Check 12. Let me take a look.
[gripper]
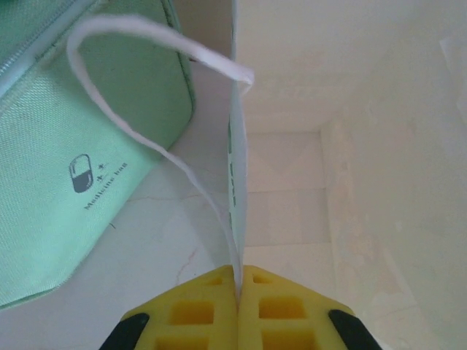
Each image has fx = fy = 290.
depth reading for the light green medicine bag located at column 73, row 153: 7in
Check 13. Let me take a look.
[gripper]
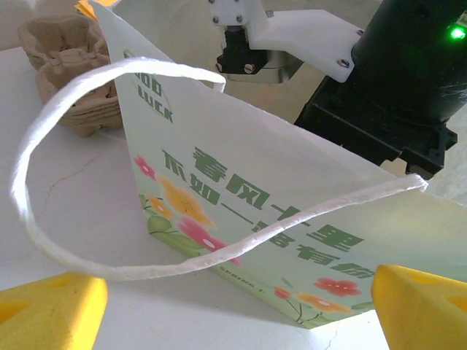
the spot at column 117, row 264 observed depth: 12in
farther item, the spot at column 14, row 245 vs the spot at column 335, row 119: The spot at column 14, row 245
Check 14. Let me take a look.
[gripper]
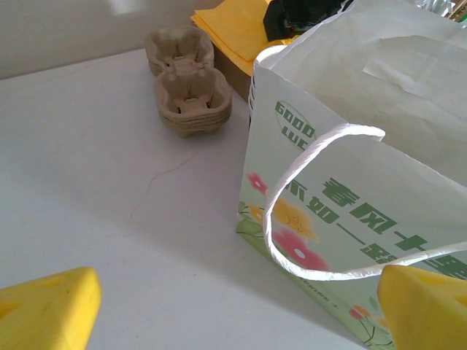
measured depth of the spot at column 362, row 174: 6in
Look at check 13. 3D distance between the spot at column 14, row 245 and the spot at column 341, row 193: 13in
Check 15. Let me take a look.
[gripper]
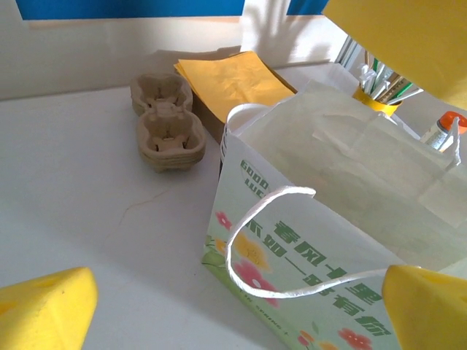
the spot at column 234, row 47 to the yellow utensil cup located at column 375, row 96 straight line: 14in
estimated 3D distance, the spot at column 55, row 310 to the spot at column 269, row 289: 10in
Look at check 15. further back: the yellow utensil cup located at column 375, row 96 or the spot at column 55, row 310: The yellow utensil cup located at column 375, row 96
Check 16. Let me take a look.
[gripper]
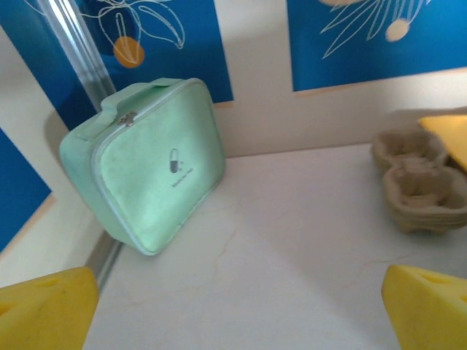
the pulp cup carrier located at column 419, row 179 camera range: 17in
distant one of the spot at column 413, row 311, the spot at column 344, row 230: The spot at column 344, row 230
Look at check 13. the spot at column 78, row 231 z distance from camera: 13in
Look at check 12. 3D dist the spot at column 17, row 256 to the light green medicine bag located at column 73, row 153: 3in
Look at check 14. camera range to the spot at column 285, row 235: 11in
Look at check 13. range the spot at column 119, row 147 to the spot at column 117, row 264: 6in
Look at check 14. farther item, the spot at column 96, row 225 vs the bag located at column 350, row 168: The spot at column 96, row 225
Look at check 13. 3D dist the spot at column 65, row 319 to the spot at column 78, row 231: 11in
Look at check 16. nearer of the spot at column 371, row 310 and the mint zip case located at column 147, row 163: The spot at column 371, row 310
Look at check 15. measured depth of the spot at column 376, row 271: 7in
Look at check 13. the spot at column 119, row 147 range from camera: 16in
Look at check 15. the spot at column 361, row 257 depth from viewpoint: 7in
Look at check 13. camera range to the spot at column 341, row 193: 5in
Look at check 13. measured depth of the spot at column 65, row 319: 3in
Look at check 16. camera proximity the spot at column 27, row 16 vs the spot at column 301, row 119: The spot at column 27, row 16
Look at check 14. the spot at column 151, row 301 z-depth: 13in
